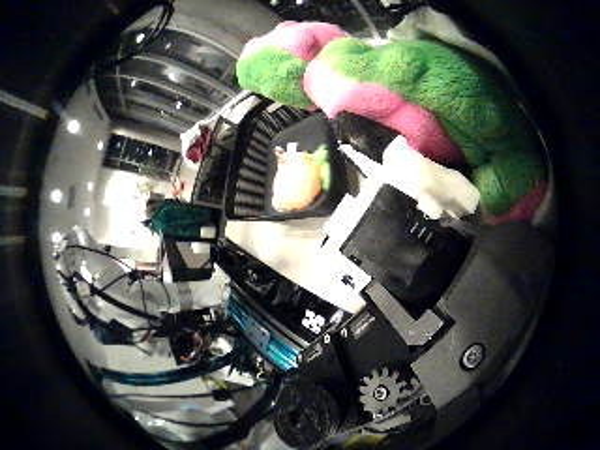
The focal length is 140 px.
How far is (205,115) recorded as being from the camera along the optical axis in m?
3.364

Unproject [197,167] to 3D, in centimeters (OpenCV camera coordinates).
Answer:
(-102.5, -55.7, 120.3)

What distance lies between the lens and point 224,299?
1.397ft

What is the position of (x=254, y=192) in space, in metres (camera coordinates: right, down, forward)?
(-0.138, -0.094, 0.428)

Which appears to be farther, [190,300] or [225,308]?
[225,308]

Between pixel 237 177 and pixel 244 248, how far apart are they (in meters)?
0.262

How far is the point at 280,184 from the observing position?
241 mm

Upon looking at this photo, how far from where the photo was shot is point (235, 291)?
1.358ft

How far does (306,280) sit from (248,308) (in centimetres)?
20.4

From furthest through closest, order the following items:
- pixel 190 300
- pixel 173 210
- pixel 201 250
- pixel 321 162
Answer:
1. pixel 201 250
2. pixel 173 210
3. pixel 190 300
4. pixel 321 162

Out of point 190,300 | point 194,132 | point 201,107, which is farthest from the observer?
point 201,107

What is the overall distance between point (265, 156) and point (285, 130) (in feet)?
0.399

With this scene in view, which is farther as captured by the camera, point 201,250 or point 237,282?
point 201,250

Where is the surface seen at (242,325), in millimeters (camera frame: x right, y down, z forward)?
(-179, 335, 376)

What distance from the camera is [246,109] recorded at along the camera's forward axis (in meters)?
1.507

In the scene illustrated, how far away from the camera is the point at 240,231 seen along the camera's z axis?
533mm

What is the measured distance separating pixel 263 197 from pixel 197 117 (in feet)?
17.283

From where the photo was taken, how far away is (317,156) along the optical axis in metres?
0.225

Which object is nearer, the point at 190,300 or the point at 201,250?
the point at 190,300

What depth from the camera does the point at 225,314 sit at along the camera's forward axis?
432mm

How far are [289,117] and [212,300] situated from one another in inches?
26.38

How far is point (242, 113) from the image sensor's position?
1.550 m

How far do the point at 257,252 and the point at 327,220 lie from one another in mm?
262
